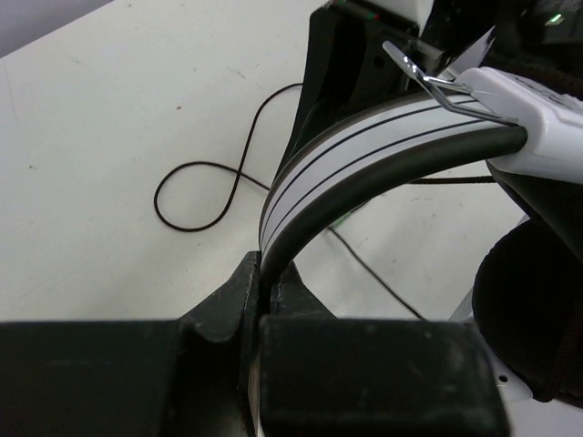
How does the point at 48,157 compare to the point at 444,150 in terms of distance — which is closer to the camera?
the point at 444,150

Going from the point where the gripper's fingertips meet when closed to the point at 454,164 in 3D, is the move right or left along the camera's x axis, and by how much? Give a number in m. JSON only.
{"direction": "right", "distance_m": 0.046}

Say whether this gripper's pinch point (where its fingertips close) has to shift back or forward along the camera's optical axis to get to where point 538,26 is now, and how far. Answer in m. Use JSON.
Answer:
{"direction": "forward", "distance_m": 0.071}

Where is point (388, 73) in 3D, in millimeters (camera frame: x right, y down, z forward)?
(57, -81, 195)

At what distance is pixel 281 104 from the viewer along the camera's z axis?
0.550m

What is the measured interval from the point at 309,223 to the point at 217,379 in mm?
52

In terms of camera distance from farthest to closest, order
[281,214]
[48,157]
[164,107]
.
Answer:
1. [164,107]
2. [48,157]
3. [281,214]

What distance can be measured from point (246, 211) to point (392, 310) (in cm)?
23.6

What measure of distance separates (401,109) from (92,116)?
50.9 cm

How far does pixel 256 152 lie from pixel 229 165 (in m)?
0.045

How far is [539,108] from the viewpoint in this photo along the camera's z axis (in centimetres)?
8.1

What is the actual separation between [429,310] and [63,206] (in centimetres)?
49.9

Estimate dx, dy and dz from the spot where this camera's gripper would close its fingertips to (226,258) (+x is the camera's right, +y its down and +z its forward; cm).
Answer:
(-7.0, 3.0, 31.3)

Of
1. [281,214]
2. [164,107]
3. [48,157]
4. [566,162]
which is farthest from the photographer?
[164,107]

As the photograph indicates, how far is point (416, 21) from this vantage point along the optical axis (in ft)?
0.636

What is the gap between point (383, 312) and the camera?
473mm

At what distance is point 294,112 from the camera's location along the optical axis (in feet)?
1.803

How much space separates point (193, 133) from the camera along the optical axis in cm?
51.1

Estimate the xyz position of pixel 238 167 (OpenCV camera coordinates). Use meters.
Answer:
(-0.066, -0.077, 0.505)

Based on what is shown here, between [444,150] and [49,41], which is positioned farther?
[49,41]

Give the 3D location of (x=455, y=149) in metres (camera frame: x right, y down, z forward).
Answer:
(0.040, -0.017, 0.083)

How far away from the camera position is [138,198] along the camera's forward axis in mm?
468

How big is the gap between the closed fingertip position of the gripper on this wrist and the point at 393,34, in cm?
14.2

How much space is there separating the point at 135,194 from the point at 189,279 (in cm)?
13.5

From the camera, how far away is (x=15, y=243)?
16.77 inches

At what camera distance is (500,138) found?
0.081 meters
